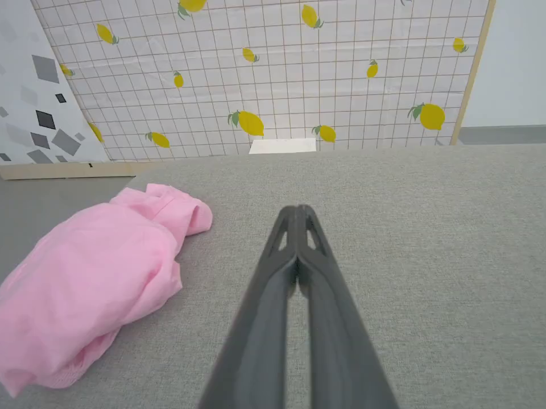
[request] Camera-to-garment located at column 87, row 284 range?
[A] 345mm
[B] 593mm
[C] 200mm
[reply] [C]
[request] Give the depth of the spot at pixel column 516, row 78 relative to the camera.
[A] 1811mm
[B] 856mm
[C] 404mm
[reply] [B]
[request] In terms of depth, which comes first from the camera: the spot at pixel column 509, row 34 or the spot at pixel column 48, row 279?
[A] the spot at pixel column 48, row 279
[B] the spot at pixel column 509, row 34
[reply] [A]
